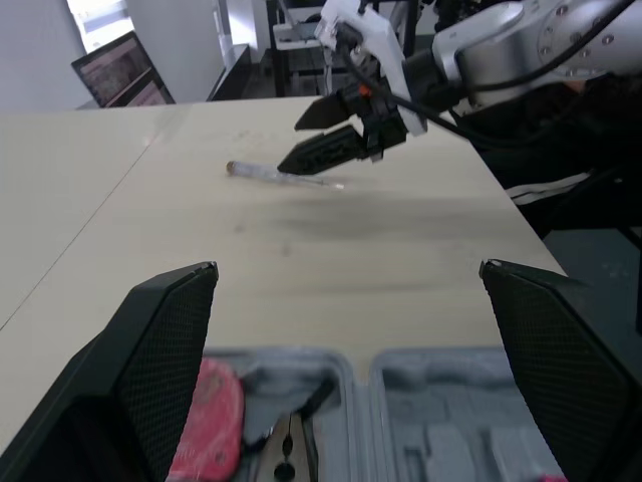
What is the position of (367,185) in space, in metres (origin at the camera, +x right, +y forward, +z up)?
(0.046, 0.389, 0.055)

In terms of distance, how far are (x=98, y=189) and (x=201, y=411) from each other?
0.337 m

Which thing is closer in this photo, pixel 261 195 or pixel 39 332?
pixel 39 332

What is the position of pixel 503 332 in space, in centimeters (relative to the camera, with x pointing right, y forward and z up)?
(4.3, 9.2, -2.1)

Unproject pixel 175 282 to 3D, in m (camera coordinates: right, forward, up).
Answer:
(-0.029, 0.078, -0.008)

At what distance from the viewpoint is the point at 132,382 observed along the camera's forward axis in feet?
0.196

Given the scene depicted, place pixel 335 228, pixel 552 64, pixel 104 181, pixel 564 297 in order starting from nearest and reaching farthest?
pixel 564 297, pixel 552 64, pixel 335 228, pixel 104 181

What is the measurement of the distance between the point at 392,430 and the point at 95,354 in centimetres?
16.1

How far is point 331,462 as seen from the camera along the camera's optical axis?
176mm

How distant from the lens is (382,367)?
0.215 meters

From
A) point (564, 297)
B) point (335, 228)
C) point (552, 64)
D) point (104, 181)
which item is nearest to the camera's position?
point (564, 297)

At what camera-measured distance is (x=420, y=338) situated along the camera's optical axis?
0.241 metres

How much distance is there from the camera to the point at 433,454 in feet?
0.575

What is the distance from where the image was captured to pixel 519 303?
8.3 centimetres

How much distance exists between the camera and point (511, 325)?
87 mm

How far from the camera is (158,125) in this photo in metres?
0.581

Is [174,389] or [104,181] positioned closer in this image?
[174,389]

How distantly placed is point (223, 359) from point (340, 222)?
0.165 metres

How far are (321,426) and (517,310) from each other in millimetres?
137

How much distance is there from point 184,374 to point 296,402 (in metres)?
0.140

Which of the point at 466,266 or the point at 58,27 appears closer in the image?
the point at 466,266

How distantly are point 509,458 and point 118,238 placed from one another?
1.105 ft

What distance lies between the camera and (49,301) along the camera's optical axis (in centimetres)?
29.4
